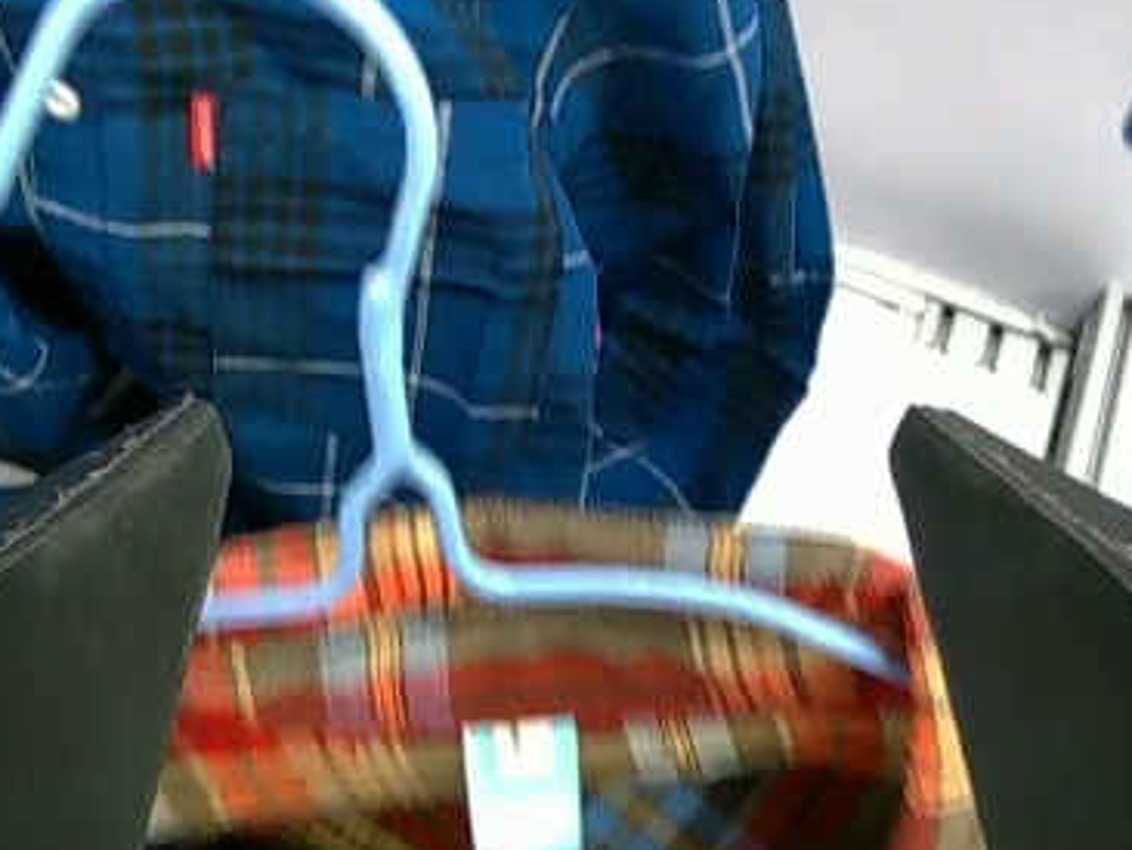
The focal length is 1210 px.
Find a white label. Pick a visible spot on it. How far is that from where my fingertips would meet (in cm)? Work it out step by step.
Where the fingertips would meet: at (567, 443), depth ≈ 14.9 cm
White label: at (518, 795), depth ≈ 23.1 cm
Forward = object depth − fingertip depth = 23.1 − 14.9 = 8.2 cm
Right of the fingertips ≈ -1.1 cm
Down from the fingertips ≈ 7.9 cm
Distance = √(forward² + right² + down²) = √(8.2² + (-1.1)² + 7.9²) = 11.4 cm
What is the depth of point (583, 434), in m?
0.455
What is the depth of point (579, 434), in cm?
45.5
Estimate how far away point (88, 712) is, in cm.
10.7
